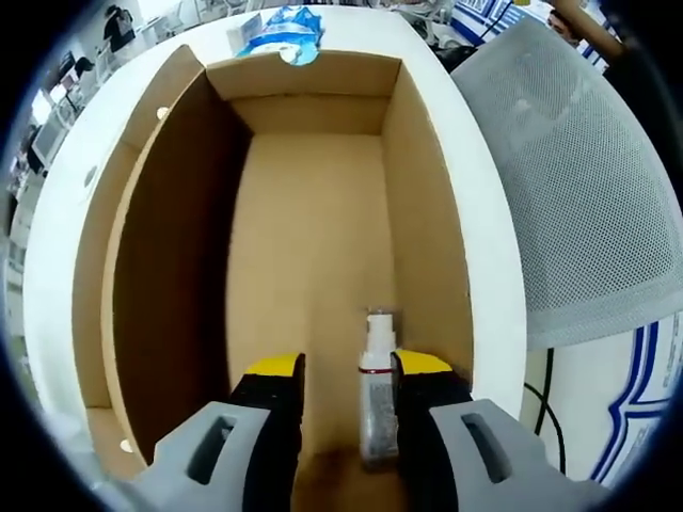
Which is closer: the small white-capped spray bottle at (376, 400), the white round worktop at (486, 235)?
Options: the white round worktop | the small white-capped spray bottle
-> the small white-capped spray bottle
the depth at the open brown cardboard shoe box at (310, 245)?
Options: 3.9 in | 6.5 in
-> 6.5 in
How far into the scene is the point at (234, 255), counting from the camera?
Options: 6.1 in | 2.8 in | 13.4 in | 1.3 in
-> 6.1 in
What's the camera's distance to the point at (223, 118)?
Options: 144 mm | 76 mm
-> 144 mm
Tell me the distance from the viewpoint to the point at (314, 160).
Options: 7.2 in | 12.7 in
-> 7.2 in
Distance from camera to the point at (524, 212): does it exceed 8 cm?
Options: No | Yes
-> Yes
